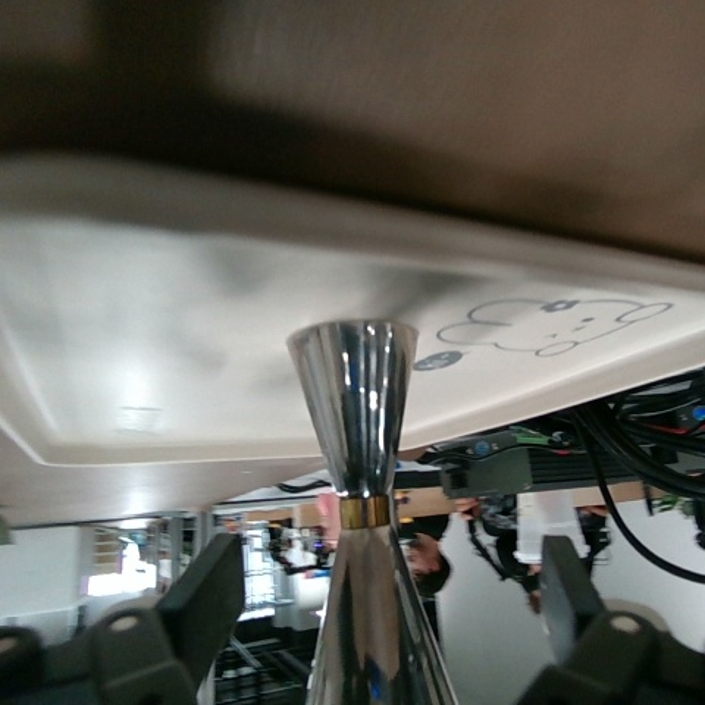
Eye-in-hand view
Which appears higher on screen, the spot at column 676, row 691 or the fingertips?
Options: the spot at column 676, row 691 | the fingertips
the fingertips
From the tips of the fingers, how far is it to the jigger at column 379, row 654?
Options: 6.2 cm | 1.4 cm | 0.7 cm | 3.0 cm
3.0 cm
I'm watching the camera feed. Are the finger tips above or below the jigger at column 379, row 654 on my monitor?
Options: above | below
above
